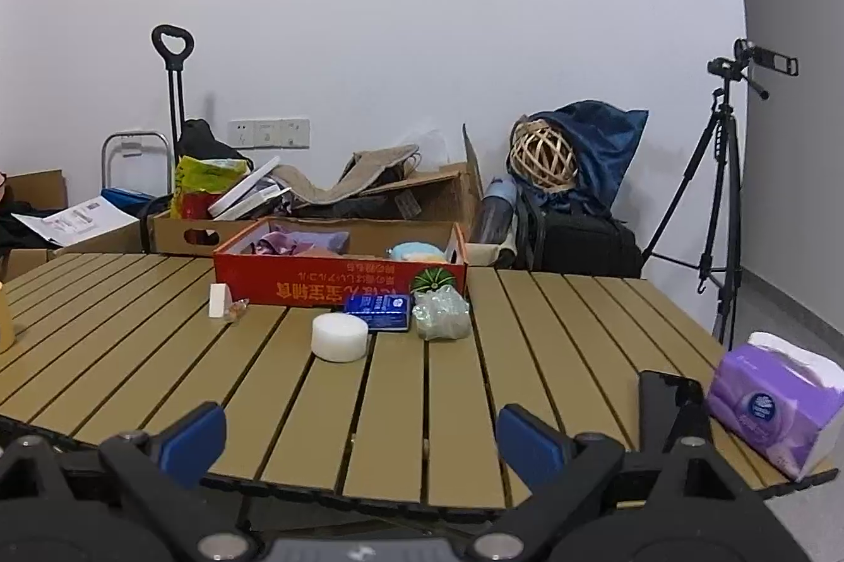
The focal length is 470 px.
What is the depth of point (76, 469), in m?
0.07
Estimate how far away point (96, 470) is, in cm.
7.5
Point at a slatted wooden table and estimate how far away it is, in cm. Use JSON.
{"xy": [425, 386], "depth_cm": 44.5}
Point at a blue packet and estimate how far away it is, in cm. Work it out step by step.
Location: (380, 312)
Endpoints: (345, 313), (410, 313)
Apparent span = 410 - 345 = 65 px
Actual span ~ 7.5 cm
Depth = focal length * actual span / apparent span = 470 * 7.5 / 65 = 54.2 cm
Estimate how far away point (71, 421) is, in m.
0.36
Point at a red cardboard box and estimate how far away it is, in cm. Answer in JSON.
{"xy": [339, 279], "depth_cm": 58.9}
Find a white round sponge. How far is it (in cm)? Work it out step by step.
Location: (339, 337)
Endpoints: (311, 338), (368, 338)
Apparent span = 368 - 311 = 57 px
Actual span ~ 6.0 cm
Depth = focal length * actual span / apparent span = 470 * 6.0 / 57 = 49.5 cm
